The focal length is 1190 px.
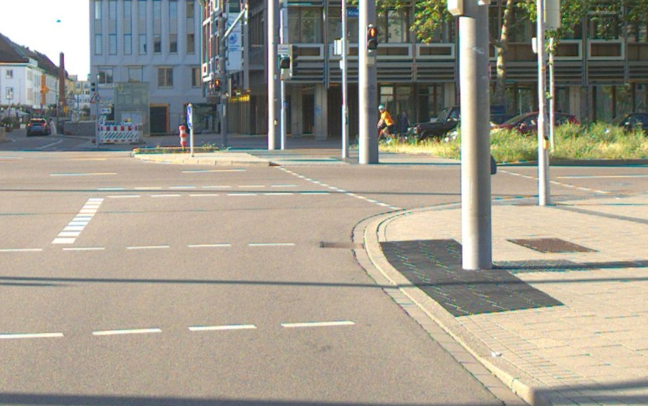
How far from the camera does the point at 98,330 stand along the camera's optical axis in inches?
322

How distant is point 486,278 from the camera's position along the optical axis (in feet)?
35.7

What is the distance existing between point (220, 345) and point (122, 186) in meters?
15.3

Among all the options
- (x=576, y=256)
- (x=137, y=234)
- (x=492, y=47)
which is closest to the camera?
(x=576, y=256)

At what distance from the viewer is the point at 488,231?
48.0 feet

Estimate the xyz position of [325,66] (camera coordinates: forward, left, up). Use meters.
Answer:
(65.70, -0.10, 7.18)

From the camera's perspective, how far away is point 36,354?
739 centimetres

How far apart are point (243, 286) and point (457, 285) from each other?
1849mm

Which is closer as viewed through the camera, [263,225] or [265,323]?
[265,323]

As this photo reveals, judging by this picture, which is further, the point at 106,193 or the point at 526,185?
the point at 526,185

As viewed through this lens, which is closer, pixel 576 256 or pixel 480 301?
pixel 480 301

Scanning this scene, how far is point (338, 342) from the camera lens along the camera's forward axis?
314 inches

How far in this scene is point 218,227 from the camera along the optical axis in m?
15.1

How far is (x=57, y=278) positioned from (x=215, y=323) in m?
2.57

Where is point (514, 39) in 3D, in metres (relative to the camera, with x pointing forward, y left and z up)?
(69.13, -10.96, 8.98)

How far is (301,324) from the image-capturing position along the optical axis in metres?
8.61

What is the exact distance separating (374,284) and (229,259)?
1.90m

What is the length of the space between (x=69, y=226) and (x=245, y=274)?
4839 millimetres

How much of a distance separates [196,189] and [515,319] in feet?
45.2

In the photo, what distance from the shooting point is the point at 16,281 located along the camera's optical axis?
409 inches

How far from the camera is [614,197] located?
2055 centimetres

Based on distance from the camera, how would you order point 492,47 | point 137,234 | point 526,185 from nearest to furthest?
point 137,234
point 526,185
point 492,47

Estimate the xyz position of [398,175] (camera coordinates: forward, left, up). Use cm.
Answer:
(2583, -159, 58)
